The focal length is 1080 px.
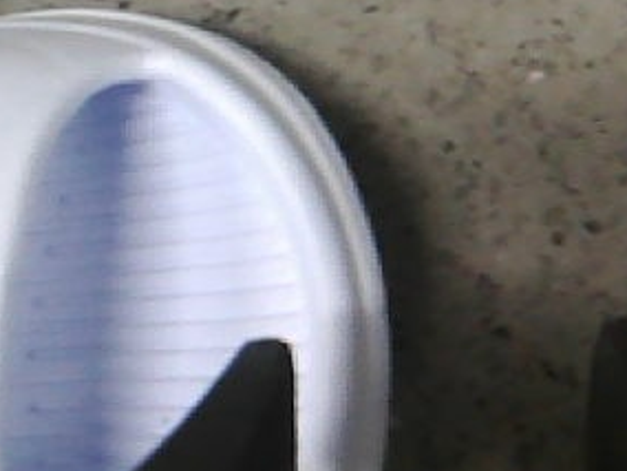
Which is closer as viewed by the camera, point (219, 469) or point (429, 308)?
point (219, 469)

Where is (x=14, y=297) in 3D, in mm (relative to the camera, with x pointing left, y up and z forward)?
(40, -8, 156)

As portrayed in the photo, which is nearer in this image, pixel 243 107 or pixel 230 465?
pixel 230 465

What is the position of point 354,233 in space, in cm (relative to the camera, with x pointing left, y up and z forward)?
(-0.6, 0.0, 15.4)

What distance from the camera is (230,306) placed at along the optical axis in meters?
0.16

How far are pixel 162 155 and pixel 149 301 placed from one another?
0.074 ft

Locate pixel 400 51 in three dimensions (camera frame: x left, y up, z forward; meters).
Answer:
(-0.015, 0.031, 0.181)

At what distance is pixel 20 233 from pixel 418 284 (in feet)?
0.20

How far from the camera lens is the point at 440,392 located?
6.64 inches

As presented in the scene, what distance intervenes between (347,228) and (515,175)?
0.105ft

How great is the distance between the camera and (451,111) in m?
0.17

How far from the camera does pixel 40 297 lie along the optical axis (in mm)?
162

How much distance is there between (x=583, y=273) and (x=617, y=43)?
3.7cm

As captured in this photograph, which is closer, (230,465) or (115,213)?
(230,465)

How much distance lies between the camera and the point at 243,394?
0.10 metres

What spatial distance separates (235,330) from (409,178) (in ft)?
0.12

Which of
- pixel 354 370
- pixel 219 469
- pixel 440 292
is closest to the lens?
pixel 219 469

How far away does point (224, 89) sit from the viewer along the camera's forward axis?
164mm

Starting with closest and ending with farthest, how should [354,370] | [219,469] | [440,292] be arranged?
[219,469] < [354,370] < [440,292]

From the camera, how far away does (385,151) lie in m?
0.18

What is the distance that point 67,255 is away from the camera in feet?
0.55

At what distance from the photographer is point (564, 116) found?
16.7 cm

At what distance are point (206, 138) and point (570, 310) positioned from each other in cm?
6.1
